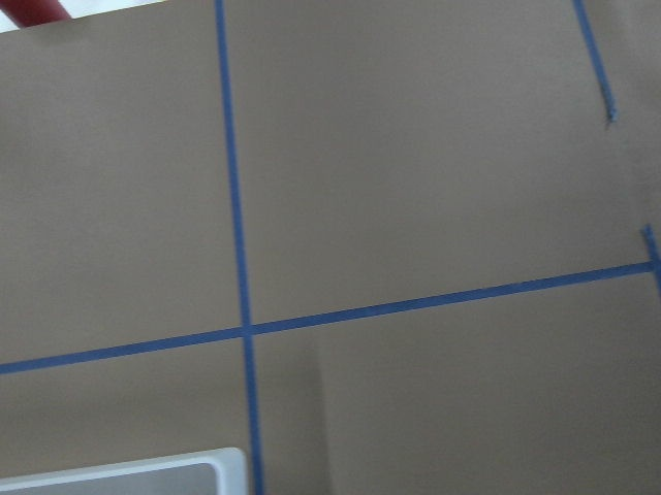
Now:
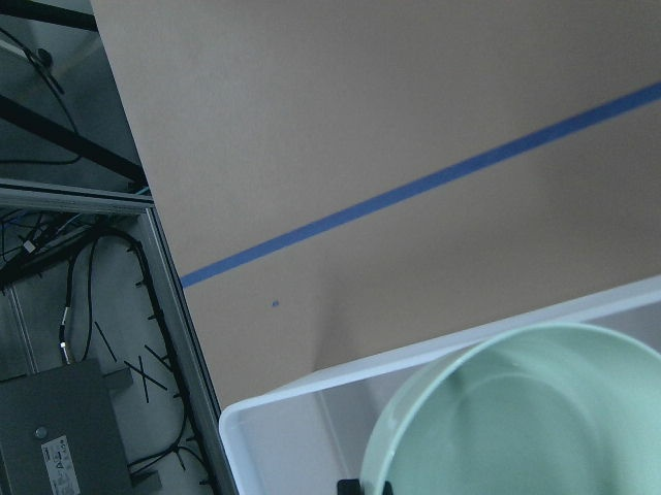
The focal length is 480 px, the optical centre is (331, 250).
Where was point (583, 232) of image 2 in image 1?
[154, 416]
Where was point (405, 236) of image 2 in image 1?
[46, 393]
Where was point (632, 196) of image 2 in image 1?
[186, 399]
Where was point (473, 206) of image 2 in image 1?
[96, 383]
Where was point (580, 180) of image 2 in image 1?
[162, 382]
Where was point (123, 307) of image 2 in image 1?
out of view
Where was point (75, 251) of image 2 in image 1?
out of view
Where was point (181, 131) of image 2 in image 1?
out of view
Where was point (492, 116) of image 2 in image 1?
[125, 325]
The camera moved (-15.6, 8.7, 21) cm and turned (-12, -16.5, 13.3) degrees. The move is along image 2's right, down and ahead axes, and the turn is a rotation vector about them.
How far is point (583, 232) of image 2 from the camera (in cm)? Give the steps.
Same point in image 1: (154, 416)
Lens distortion: small
Without the rotation = (154, 416) rotated by (12, 16.5, -13.3) degrees = (331, 322)
Disparity in x = 331 - 583 = -252 px
Pixels from centre = 331 - 331 = 0 px
Depth = (focal length · move right - pixels from centre · move ahead) / disparity = (480 · (-15.6) - 0 · 21) / (-252) = (-7488 - 0) / (-252) = -7488 / (-252) = 29.7 cm
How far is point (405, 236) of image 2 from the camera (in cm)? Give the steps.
Same point in image 1: (46, 393)
Lens distortion: small
Without the rotation = (46, 393) rotated by (12, 16.5, -13.3) degrees = (240, 317)
Disparity in x = 240 - 405 = -165 px
Pixels from centre = 240 - 331 = -91 px
Depth = (focal length · move right - pixels from centre · move ahead) / disparity = (480 · (-15.6) - (-91) · 21) / (-165) = (-7488 - (-1911)) / (-165) = -5577 / (-165) = 33.8 cm
